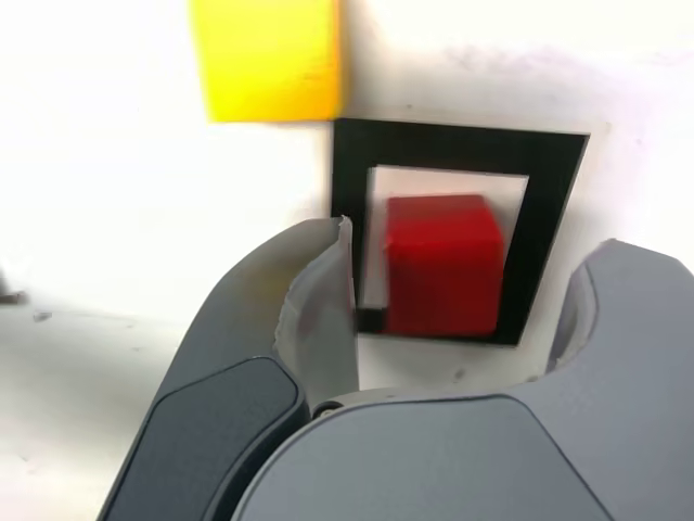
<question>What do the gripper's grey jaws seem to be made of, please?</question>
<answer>Grey plastic</answer>
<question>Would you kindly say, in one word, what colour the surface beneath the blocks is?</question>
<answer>White</answer>
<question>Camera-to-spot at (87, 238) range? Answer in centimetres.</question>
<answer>20.0 cm</answer>
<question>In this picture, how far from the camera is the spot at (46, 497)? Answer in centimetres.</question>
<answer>32.6 cm</answer>
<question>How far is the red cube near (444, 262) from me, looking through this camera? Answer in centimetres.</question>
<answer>14.5 cm</answer>
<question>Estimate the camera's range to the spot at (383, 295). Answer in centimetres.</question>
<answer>20.3 cm</answer>
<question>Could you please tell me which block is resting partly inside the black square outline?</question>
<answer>The red block is resting partly inside the black square outline.</answer>
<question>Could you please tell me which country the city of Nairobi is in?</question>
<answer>Kenya</answer>
